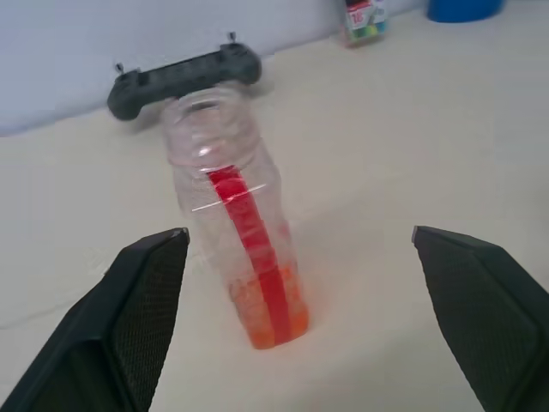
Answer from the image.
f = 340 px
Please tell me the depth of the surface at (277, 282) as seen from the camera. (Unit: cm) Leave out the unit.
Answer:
18.0
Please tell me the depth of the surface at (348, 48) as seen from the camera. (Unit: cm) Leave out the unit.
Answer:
55.6
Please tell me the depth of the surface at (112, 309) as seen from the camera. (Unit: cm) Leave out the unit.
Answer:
6.0
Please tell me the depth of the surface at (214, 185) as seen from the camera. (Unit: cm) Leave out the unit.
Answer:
13.7
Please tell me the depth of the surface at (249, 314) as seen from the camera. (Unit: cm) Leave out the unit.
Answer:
19.2
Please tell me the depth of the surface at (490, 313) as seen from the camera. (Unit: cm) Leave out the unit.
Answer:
6.8
